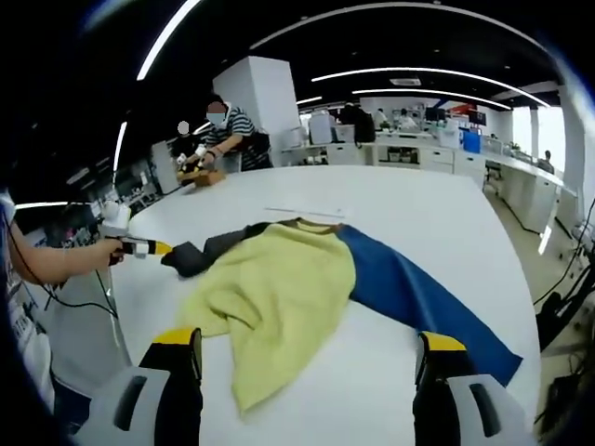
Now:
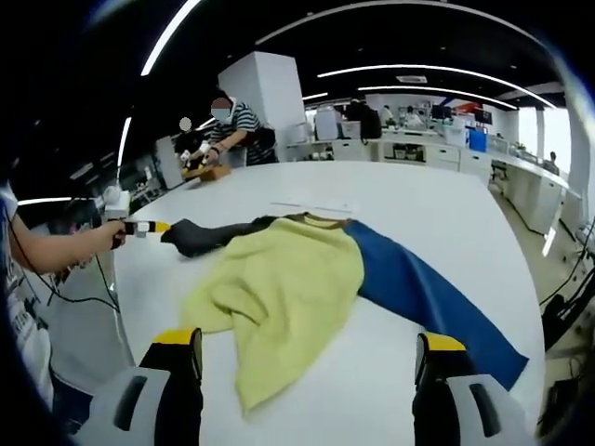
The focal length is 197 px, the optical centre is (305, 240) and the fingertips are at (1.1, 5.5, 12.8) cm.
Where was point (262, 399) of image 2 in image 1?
[257, 400]
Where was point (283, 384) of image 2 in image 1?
[277, 386]
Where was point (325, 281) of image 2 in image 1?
[318, 286]
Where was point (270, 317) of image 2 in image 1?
[264, 321]
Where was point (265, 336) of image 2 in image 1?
[259, 340]
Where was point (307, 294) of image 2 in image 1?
[300, 299]
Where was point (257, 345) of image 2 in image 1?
[251, 348]
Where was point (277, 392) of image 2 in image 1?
[272, 394]
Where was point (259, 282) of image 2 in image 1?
[253, 288]
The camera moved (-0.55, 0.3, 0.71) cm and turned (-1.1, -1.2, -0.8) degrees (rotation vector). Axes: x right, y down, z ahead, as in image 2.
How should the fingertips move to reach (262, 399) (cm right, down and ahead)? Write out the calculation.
In image 1: (257, 400)
Lens distortion: too large to triangulate
Depth by eye ≈ 14.7 cm
Right of the camera ≈ -4.3 cm
Down from the camera ≈ 15.9 cm
Offset = (right, down, depth) − fingertips = (-4.3, 15.9, 14.7) − (1.1, 5.5, 12.8) = (-5.4, 10.4, 1.9) cm
Between the fingers? no
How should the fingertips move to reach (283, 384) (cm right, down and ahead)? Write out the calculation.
In image 1: (277, 386)
Lens distortion: too large to triangulate
Depth by eye ≈ 17.1 cm
Right of the camera ≈ -2.4 cm
Down from the camera ≈ 15.5 cm
Offset = (right, down, depth) − fingertips = (-2.4, 15.5, 17.1) − (1.1, 5.5, 12.8) = (-3.5, 10.0, 4.3) cm
Between the fingers? no
